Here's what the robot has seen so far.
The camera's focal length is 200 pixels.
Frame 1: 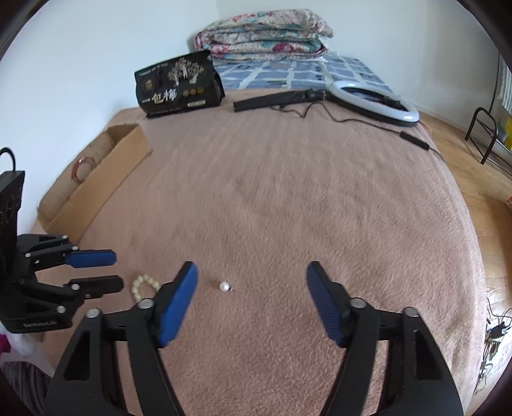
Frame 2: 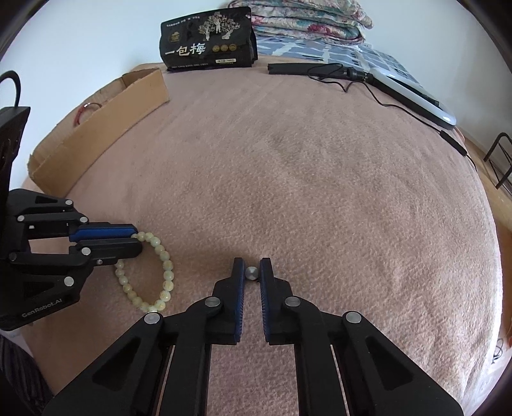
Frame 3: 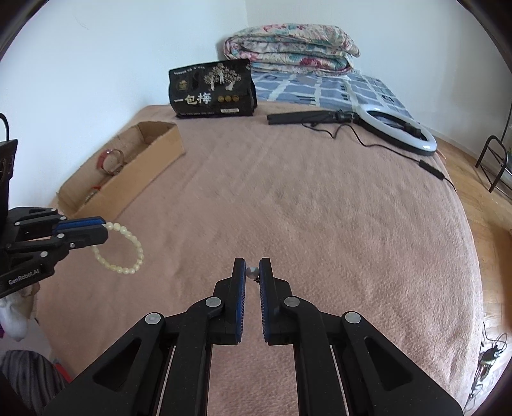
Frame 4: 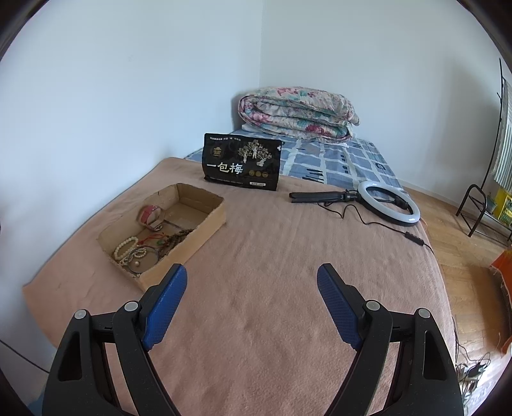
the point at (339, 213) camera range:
49.1 cm
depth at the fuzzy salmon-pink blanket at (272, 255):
38.0 cm
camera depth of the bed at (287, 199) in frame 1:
22.2 cm
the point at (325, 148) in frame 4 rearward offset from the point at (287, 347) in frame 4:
77.2 cm
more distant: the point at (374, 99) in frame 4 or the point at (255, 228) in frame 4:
the point at (374, 99) in frame 4
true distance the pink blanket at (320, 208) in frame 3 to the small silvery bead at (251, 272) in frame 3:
15.8 cm
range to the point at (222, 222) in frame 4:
44.1 cm
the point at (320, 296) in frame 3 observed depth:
17.5 cm
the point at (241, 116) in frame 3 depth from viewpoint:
45.7 cm
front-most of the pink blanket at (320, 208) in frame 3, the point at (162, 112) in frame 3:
the pink blanket at (320, 208) in frame 3
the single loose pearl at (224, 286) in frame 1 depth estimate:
16.6 cm
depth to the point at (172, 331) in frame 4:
24.5 cm
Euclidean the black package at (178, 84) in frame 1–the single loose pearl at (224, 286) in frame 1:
46.5 cm
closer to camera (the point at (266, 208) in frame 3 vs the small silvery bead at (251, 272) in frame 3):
the small silvery bead at (251, 272) in frame 3
